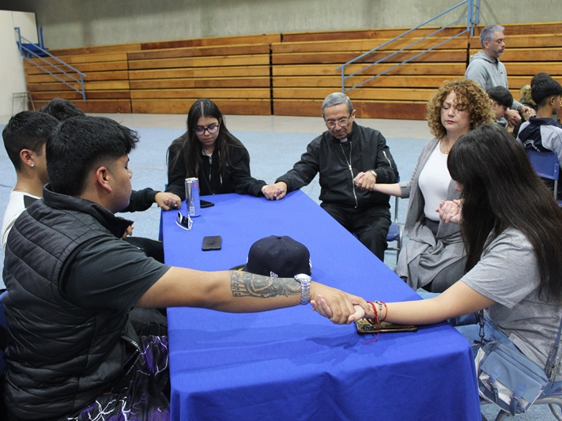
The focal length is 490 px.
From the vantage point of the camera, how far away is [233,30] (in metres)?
11.5

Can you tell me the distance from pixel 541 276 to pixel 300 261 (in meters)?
0.73

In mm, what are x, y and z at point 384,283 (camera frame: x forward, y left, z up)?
(1672, -354, -252)

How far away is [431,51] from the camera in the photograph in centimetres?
939

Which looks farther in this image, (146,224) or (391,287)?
(146,224)

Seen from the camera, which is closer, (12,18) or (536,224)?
(536,224)

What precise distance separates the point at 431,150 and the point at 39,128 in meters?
1.94

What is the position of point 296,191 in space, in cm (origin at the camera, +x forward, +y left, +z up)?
(301, -9, 12)

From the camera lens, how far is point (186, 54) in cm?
1187

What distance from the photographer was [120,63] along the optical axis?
12.6 meters

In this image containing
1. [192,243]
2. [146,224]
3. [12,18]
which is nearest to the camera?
[192,243]

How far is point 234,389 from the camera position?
116 cm

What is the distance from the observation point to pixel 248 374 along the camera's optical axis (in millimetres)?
1208

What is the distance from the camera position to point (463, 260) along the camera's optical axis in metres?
2.21

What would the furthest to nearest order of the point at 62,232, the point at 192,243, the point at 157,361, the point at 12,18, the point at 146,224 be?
1. the point at 12,18
2. the point at 146,224
3. the point at 192,243
4. the point at 157,361
5. the point at 62,232

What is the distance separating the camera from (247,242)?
6.94 feet

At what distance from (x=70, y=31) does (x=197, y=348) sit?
46.4ft

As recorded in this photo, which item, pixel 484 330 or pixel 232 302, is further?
pixel 484 330

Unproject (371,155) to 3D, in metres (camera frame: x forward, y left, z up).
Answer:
(3.13, -0.58, 0.36)

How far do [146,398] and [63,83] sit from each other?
14.0 metres

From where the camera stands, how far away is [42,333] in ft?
4.15

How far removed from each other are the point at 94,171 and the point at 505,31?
914 cm

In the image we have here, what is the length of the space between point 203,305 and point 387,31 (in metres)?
9.55
